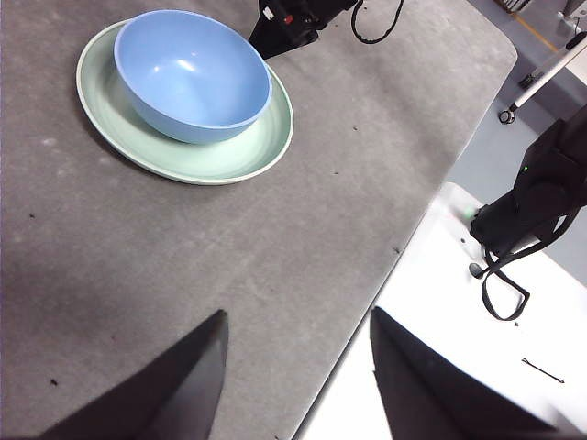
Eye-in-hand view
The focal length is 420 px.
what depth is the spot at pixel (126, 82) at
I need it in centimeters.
The camera is separated from the spot at pixel (126, 82) by 33.0cm.
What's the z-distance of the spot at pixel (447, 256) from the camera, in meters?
From where the picture was taken, the spot at pixel (447, 256) is about 0.462m away.
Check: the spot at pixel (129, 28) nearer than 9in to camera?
no
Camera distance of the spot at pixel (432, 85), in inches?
The depth of the spot at pixel (432, 85) is 24.4in.
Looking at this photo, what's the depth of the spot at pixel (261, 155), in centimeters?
Measured from the camera, the spot at pixel (261, 155) is 41.6cm away.
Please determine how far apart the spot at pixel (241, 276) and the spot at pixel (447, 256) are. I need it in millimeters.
The spot at pixel (241, 276) and the spot at pixel (447, 256) are 238mm apart.
